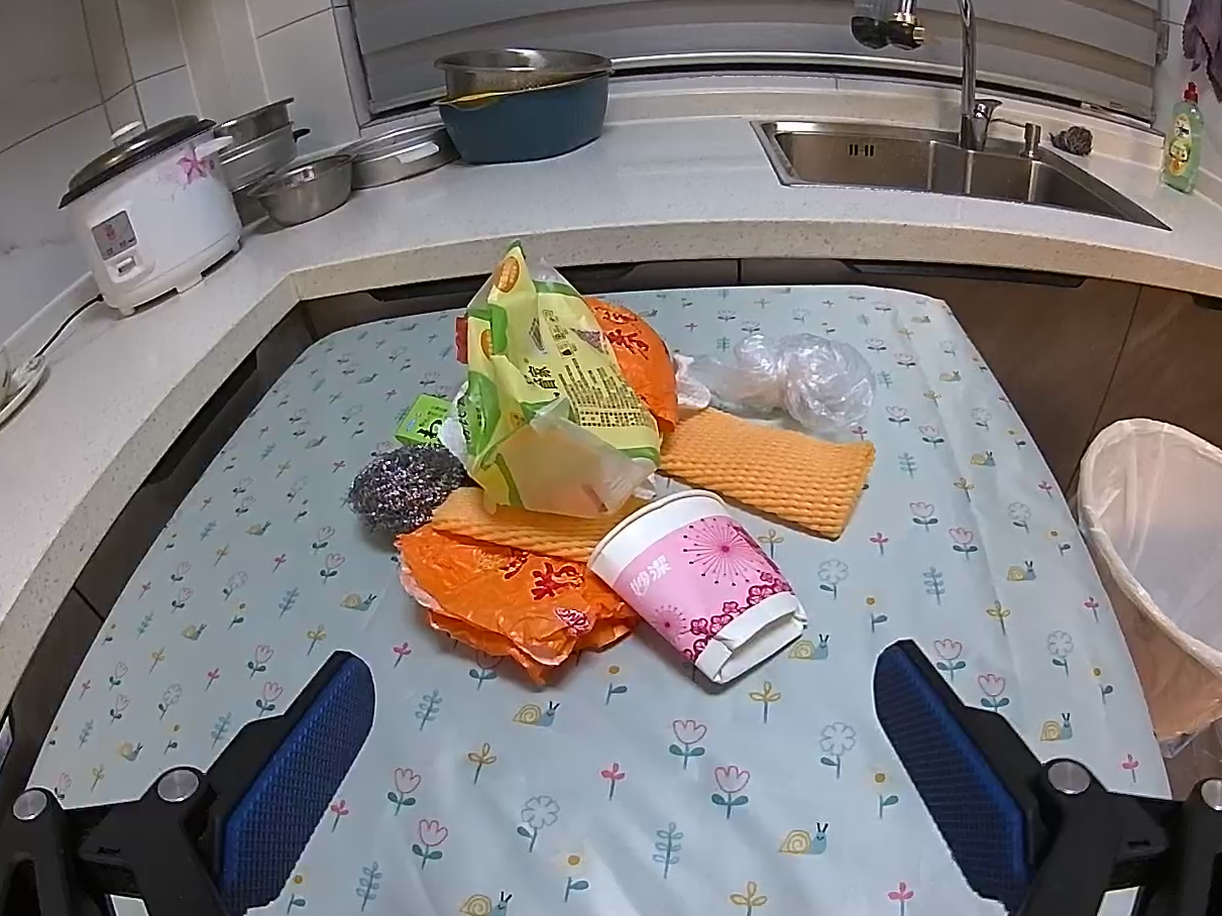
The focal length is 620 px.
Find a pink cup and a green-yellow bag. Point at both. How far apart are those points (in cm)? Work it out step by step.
Pink cup: at (680, 559), depth ≈ 29.0 cm
Green-yellow bag: at (557, 431), depth ≈ 27.3 cm
Offset across the image ≈ 8.2 cm
Depth offset = 29.0 − 27.3 = 1.7 cm
Distance = √(offset across the image² + depth offset²) = √(8.2² + 1.7²) = 8.4 cm
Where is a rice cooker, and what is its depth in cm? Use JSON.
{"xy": [153, 217], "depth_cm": 58.1}
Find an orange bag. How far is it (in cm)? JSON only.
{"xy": [518, 604], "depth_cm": 28.6}
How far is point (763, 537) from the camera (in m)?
0.344
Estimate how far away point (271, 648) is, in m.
0.324
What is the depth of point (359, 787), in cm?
25.4
